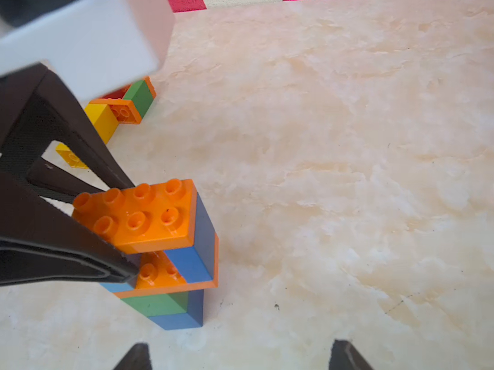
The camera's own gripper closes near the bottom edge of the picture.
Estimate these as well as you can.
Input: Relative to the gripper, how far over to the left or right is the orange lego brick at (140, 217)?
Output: left by 1.8 inches
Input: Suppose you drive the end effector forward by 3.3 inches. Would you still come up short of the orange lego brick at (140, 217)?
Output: no
